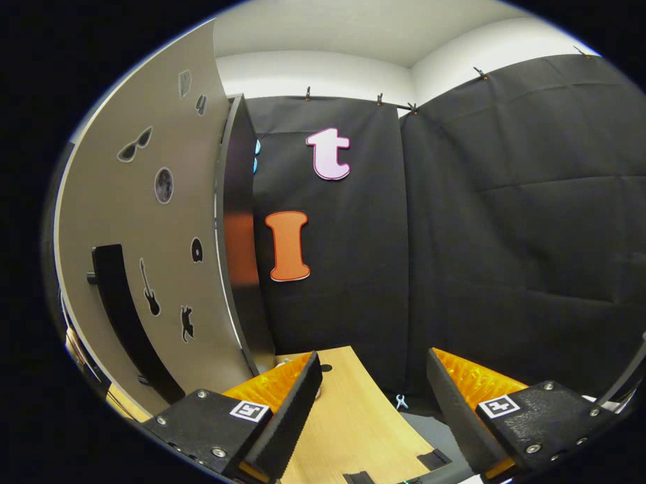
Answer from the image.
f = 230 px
- What distance is the spot at pixel column 540, row 361 from the camera at?
- 15.1 cm
- depth of the spot at pixel column 195, row 173
- 13.0 cm
- Find the distance between the spot at pixel column 546, row 243 and the camera.
- 16.8 cm
- From the spot at pixel column 335, row 244, how far is the spot at pixel column 195, row 173?
- 28.9 cm
- How far from the camera would you say the spot at pixel column 436, row 340 is?
- 34.7 cm
- If I'm looking through this camera, how far away is the spot at pixel column 559, row 203?
- 14.4 cm
- Tell me: the spot at pixel column 528, row 272 or the spot at pixel column 335, row 244, which is nearer the camera?
- the spot at pixel column 528, row 272
- Measure how far the spot at pixel column 528, row 272 and the spot at pixel column 546, row 243 are from each other.
- 5.2 cm
